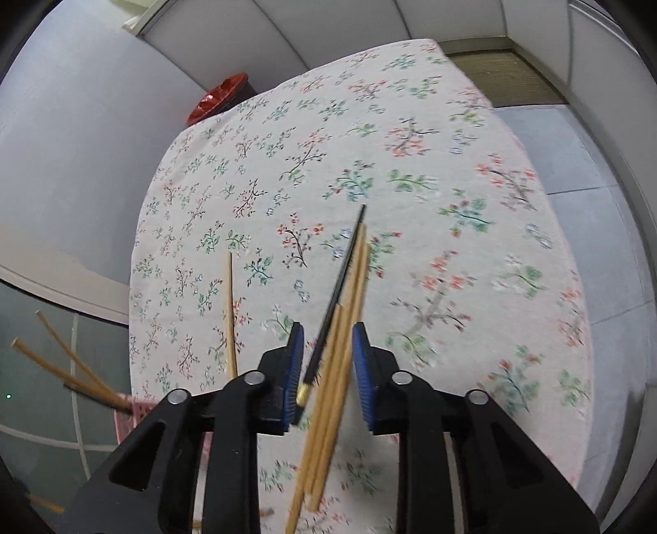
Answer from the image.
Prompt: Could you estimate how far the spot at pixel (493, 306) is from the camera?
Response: roughly 0.142 m

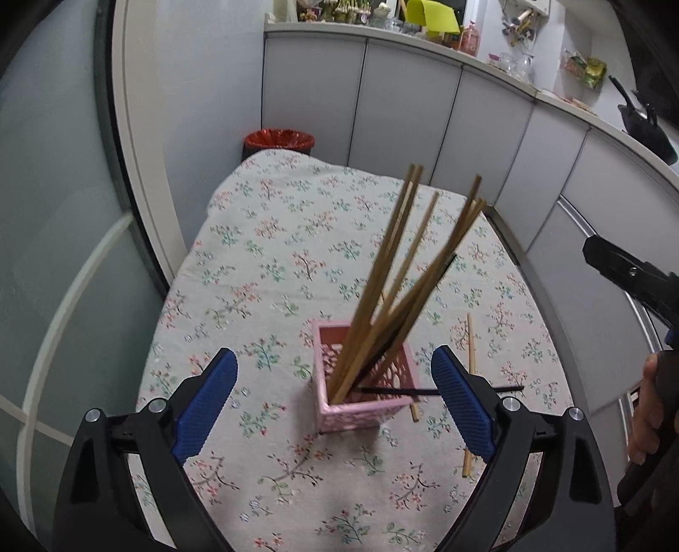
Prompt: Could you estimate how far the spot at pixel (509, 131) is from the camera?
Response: roughly 0.856 m

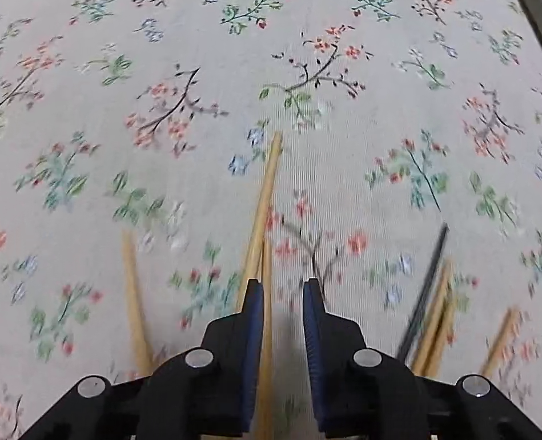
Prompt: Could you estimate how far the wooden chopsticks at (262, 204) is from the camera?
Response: roughly 0.173 m

